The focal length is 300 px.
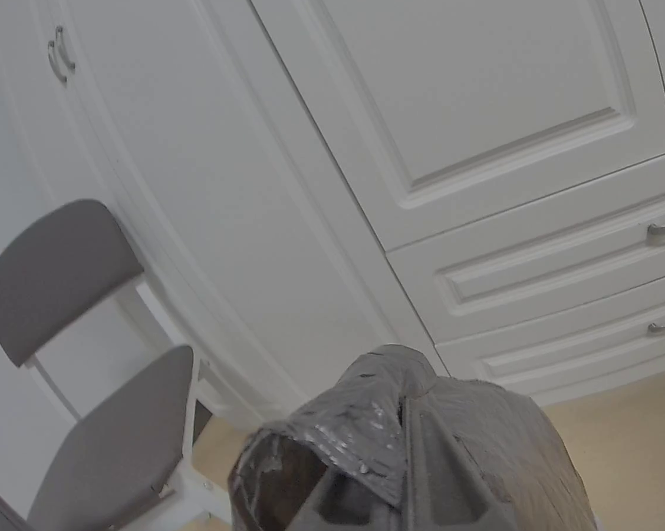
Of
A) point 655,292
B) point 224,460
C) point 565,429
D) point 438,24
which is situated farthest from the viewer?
point 224,460

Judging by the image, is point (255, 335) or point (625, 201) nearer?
point (625, 201)

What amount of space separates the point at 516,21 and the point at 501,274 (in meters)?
0.303

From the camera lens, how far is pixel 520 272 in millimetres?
351

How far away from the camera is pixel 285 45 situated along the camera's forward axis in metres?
0.306

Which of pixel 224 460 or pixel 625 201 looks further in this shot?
pixel 224 460

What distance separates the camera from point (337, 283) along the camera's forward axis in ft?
1.521

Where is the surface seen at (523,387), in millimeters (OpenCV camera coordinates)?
(337, 230, 464)

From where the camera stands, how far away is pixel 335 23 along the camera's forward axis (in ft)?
0.906

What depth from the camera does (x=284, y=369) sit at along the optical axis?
0.641 meters

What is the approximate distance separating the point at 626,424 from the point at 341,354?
54.5 cm

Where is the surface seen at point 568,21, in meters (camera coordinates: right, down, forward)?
(0.224, -0.247, 0.188)

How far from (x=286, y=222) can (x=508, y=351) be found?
0.399 metres

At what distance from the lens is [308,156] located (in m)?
0.372

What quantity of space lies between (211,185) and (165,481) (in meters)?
0.386

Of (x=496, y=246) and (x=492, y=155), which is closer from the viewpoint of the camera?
(x=492, y=155)

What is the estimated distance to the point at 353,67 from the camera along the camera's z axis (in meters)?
0.296

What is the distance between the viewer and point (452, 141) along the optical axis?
302 mm

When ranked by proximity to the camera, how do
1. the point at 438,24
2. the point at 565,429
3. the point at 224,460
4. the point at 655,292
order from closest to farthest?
the point at 438,24 → the point at 655,292 → the point at 565,429 → the point at 224,460

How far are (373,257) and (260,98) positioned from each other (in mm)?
255

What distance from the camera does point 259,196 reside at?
1.408ft

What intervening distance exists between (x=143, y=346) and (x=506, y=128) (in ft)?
3.325

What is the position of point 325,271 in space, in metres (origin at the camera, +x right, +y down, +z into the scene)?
(-0.010, 0.008, 0.458)
